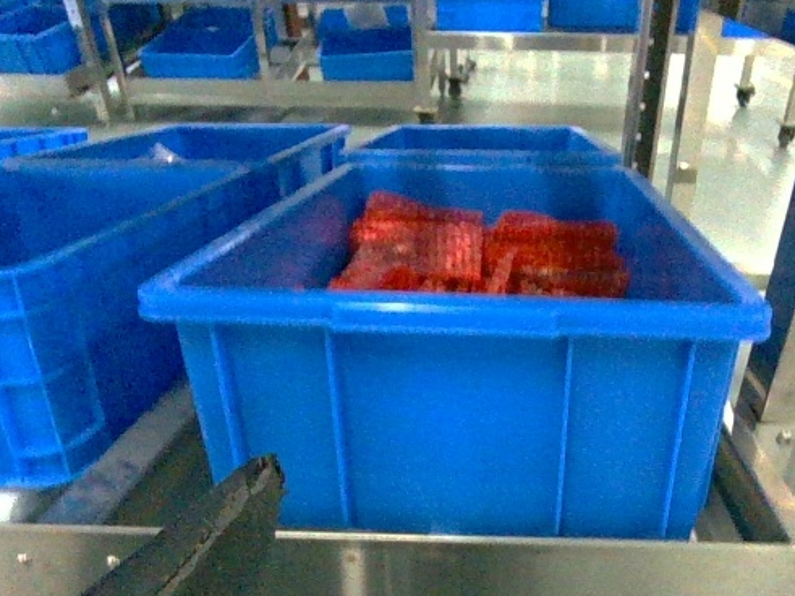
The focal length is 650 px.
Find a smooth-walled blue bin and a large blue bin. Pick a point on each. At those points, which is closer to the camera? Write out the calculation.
Smooth-walled blue bin: at (420, 412), depth: about 37.6 cm
Large blue bin: at (297, 153), depth: about 91.1 cm
Compare the depths: 37.6 < 91.1
Answer: smooth-walled blue bin
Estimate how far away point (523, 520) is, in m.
0.409
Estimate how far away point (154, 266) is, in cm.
55.5
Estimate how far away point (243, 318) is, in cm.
35.0
